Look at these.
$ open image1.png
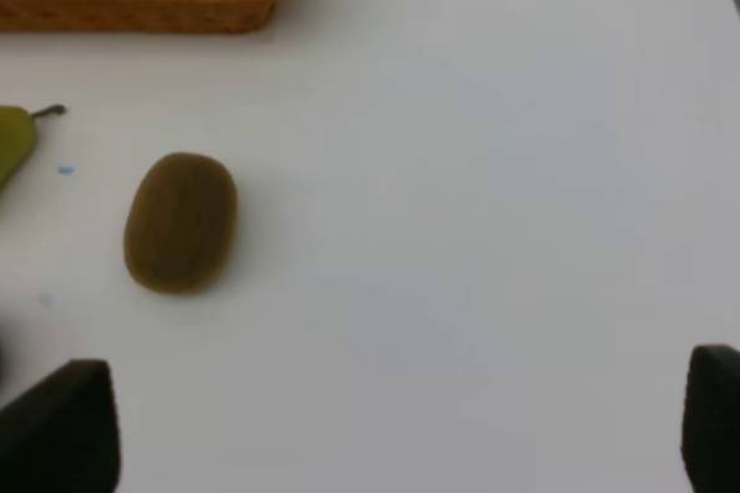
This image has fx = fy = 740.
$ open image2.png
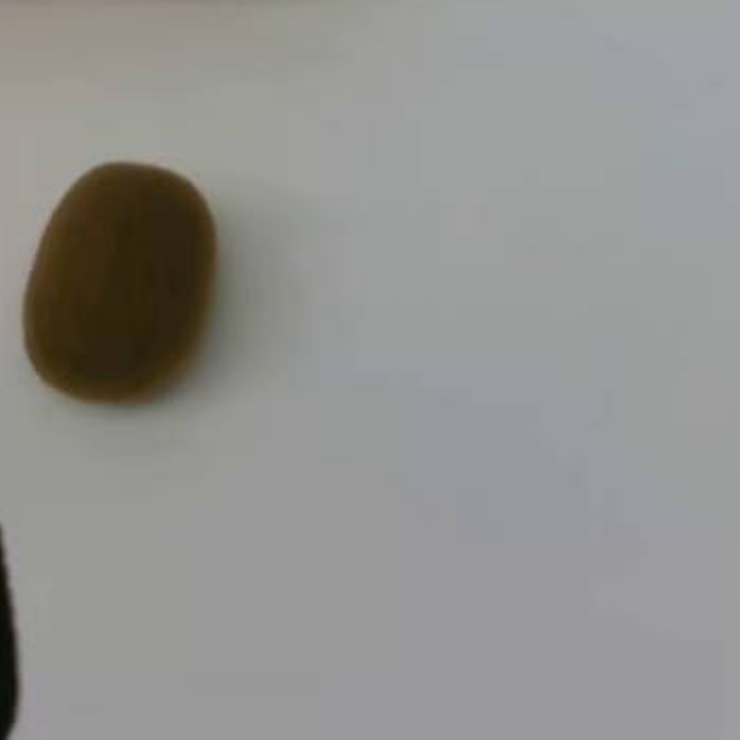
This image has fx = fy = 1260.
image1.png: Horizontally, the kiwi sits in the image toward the left.
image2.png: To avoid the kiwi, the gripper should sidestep right.
